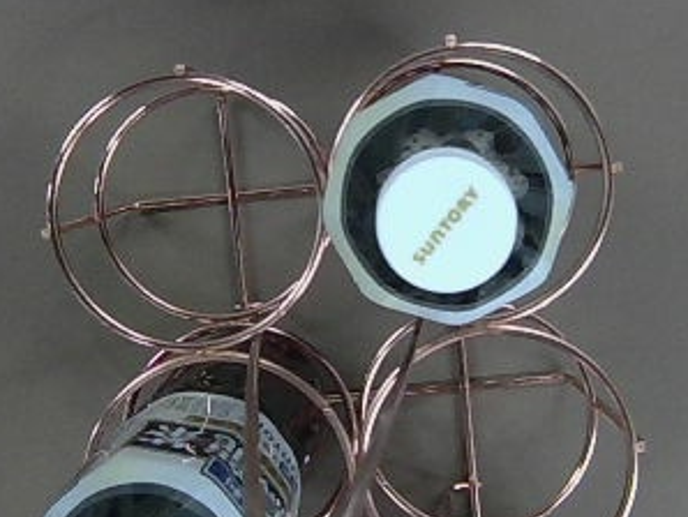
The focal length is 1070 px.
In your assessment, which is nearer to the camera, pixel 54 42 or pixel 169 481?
pixel 169 481

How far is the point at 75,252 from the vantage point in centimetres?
44.0

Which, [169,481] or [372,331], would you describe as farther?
[372,331]

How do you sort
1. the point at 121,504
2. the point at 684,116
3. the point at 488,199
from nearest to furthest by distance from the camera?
the point at 488,199 → the point at 121,504 → the point at 684,116

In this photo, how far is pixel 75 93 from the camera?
0.435 metres

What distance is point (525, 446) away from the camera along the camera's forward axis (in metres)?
0.444

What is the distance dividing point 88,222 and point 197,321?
60 millimetres

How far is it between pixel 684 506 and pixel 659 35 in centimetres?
19.2

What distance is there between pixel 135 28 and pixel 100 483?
0.217m

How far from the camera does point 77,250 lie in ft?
1.443

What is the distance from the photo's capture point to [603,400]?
44.3 cm

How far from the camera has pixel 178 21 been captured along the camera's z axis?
43.1 cm

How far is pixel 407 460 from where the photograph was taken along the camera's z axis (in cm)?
44.4

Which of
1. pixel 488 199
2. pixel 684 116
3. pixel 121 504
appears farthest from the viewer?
pixel 684 116

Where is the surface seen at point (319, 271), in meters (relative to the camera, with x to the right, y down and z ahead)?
(-0.010, 0.005, 0.439)

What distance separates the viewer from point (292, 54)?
1.415 feet

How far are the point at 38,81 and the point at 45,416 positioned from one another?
0.138 m

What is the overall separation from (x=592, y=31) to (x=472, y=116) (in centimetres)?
19.1

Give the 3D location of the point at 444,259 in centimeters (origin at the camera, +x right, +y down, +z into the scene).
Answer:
(2.2, 0.0, 23.5)

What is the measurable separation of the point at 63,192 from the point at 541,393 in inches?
8.35

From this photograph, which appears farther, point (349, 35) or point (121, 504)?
point (349, 35)

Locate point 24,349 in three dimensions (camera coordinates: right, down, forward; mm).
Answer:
(-132, 38, 444)

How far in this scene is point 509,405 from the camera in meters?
0.442
